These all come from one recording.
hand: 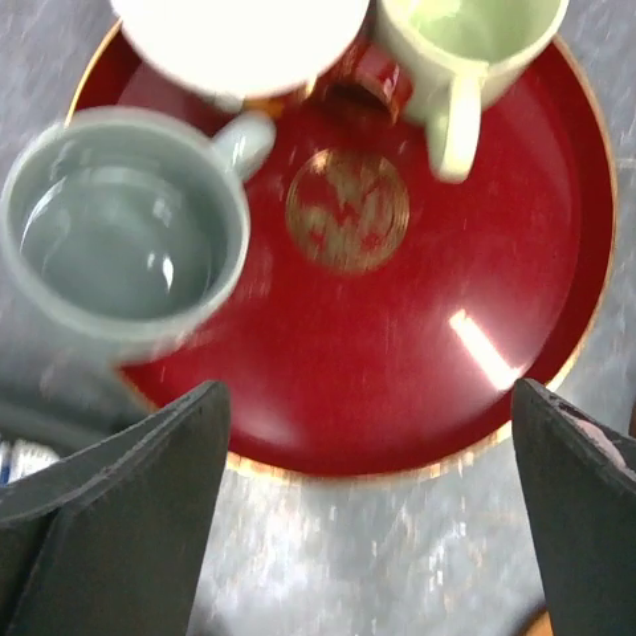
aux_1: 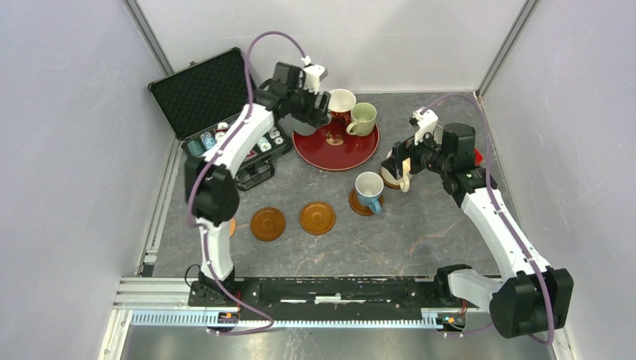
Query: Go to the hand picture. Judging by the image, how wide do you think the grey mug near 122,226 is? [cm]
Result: 9 cm
